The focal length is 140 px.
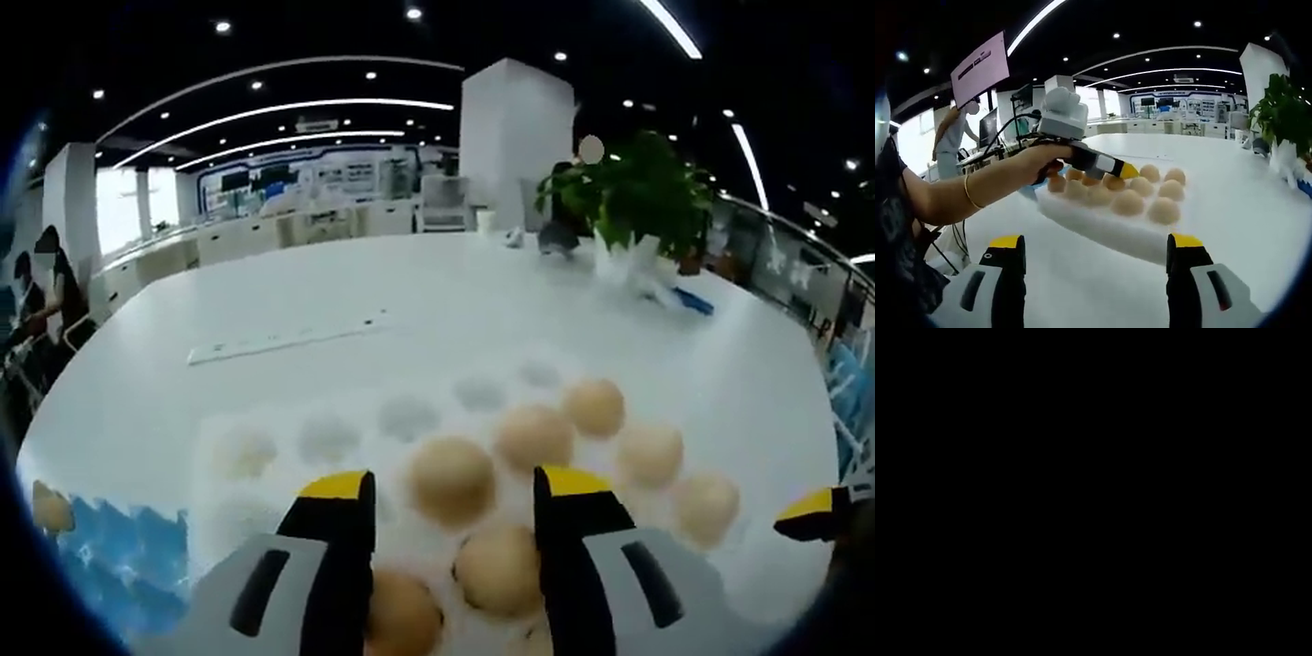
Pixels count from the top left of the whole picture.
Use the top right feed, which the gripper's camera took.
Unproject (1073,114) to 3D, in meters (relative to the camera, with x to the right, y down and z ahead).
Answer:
(-0.033, -0.080, 0.199)

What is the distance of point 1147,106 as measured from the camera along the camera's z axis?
5.227m

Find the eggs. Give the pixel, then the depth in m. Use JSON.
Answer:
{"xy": [1128, 202], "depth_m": 0.190}

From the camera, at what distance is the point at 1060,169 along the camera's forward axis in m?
0.241

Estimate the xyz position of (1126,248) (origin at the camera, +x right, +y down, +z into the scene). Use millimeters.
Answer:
(40, 105, 166)

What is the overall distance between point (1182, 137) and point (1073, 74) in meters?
4.757

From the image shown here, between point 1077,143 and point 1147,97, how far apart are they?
6.542 metres

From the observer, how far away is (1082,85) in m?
5.135

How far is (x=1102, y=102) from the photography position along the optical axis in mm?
5326

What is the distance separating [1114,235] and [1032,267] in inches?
4.77

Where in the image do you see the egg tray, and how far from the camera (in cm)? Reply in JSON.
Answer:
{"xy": [1100, 222], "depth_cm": 19.1}

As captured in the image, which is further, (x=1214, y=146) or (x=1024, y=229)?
(x=1214, y=146)

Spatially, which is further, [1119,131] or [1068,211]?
[1119,131]

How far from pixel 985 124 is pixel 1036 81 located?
14.604 ft

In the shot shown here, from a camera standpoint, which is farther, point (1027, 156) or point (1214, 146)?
point (1214, 146)

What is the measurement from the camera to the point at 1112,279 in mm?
127

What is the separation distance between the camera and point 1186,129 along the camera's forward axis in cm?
261.4

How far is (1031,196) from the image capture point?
0.340 m

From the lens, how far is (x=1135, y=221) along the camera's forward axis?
0.170 meters

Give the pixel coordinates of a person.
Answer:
[954, 137]
